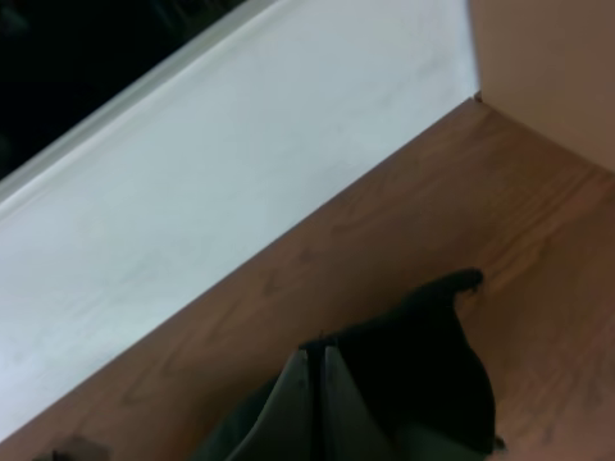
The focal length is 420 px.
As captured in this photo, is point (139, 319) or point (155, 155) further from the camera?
point (139, 319)

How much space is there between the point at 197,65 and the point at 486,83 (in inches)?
21.00

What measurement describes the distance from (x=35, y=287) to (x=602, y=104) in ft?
2.936

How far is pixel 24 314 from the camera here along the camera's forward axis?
27.32 inches

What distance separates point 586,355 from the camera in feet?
1.663

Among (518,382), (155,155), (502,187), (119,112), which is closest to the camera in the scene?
(518,382)

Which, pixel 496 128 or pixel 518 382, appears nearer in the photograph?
pixel 518 382

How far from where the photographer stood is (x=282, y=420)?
0.206 feet

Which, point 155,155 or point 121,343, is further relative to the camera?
point 121,343

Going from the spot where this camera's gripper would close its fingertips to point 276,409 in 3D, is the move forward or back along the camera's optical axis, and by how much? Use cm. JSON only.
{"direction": "back", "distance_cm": 2.9}

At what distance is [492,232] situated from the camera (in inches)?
25.67

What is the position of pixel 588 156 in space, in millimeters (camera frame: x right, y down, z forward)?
(447, -117, 646)

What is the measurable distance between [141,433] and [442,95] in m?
0.827

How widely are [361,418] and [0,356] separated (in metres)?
0.870

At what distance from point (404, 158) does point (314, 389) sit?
0.791 m

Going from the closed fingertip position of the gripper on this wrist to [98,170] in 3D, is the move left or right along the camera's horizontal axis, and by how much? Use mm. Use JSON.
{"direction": "left", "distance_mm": 305}

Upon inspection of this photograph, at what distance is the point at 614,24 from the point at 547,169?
0.241 m

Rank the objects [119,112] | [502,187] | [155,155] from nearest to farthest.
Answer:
[119,112] < [155,155] < [502,187]

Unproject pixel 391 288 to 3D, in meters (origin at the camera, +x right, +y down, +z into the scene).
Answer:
(0.136, 0.094, 0.672)

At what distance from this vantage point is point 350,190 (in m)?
0.832

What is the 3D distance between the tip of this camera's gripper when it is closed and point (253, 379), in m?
0.634

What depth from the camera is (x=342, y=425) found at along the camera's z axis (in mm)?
61

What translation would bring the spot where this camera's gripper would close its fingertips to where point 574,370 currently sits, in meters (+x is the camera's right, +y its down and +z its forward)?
(0.327, 0.138, 0.407)

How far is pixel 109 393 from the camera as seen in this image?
800mm

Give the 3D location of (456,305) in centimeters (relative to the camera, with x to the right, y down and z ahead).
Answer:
(22.1, 11.1, 61.1)

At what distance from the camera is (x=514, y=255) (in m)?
0.615

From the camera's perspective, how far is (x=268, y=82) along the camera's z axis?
2.091 feet
